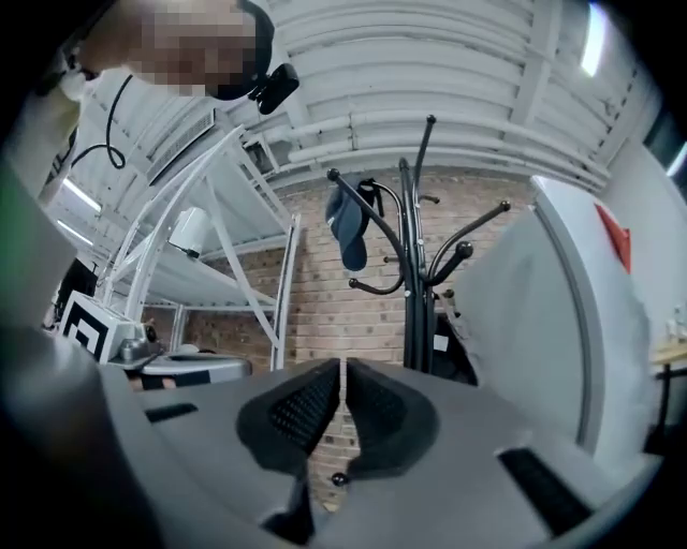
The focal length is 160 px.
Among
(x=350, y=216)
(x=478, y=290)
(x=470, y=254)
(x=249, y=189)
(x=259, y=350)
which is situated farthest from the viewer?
(x=259, y=350)

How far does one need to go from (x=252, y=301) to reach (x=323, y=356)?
0.399 m

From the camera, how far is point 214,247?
1027 mm

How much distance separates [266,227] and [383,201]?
74.5cm

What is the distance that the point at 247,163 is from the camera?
52.4 cm

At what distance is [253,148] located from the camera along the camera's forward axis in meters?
0.973

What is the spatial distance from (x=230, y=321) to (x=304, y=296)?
0.532 meters

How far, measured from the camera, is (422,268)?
0.271 m

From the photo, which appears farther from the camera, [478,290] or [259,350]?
[259,350]

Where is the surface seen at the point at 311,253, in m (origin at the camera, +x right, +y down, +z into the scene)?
(-0.194, -0.121, 0.936)

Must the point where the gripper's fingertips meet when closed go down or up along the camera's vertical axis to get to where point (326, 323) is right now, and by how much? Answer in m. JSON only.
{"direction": "down", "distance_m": 0.184}

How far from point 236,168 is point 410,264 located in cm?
73.0

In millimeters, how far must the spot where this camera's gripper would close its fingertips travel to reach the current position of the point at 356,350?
649

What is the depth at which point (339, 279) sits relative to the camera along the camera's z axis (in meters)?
0.838

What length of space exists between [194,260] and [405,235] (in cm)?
54.9

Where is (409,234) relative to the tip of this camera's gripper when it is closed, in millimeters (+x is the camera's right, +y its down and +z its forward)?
(138, -134, 204)

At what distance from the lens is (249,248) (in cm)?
100.5

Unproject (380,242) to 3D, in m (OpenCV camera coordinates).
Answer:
(0.197, -0.174, 0.876)

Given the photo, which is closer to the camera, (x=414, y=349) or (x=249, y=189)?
(x=414, y=349)

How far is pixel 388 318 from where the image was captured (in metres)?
0.714

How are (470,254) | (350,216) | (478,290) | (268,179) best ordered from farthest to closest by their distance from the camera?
(268,179) > (478,290) > (350,216) > (470,254)

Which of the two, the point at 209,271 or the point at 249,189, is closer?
the point at 209,271

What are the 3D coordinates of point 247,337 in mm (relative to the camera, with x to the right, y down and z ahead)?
(-554, 359, 809)

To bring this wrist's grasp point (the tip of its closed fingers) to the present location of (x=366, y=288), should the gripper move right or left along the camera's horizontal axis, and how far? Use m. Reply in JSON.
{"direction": "right", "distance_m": 0.051}

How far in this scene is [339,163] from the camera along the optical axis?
3.812 feet

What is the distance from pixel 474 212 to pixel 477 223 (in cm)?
88.8

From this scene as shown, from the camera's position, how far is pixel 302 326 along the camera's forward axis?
777 millimetres
